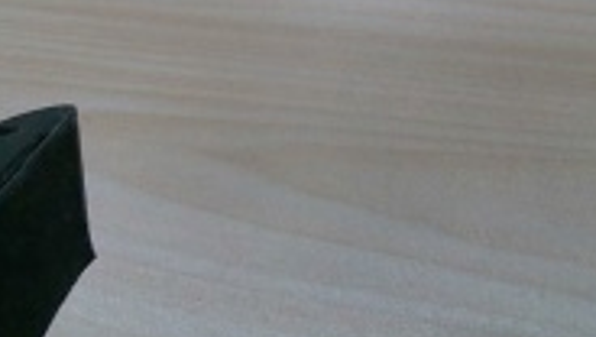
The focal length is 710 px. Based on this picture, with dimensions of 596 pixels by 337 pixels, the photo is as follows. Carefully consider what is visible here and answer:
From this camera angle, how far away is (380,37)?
0.175 metres

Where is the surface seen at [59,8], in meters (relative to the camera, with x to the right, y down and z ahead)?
(-0.065, -0.044, 0.189)

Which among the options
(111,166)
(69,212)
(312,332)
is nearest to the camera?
(69,212)

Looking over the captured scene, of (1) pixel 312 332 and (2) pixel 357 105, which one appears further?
(2) pixel 357 105

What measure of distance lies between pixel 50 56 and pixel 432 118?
0.099m

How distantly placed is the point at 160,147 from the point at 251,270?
0.038m

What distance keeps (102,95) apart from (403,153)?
2.97 inches

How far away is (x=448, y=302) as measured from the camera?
0.466 ft

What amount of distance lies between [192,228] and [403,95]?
0.189ft

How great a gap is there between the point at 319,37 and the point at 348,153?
35 mm

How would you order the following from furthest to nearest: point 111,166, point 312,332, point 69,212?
point 111,166 → point 312,332 → point 69,212

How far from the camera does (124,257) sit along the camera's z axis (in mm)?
152

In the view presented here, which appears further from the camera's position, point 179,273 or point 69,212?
point 179,273

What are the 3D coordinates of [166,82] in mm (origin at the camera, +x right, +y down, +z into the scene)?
(-33, -22, 174)

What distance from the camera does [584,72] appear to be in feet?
0.541

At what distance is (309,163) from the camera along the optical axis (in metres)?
0.159

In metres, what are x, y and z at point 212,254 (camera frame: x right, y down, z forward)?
(-0.018, 0.018, 0.151)

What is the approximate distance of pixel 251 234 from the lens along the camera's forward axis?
0.499ft

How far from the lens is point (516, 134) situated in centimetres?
15.9

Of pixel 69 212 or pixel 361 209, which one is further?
pixel 361 209

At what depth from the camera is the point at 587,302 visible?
140 mm

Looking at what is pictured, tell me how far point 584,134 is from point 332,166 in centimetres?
5.7

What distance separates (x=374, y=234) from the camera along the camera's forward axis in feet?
0.492
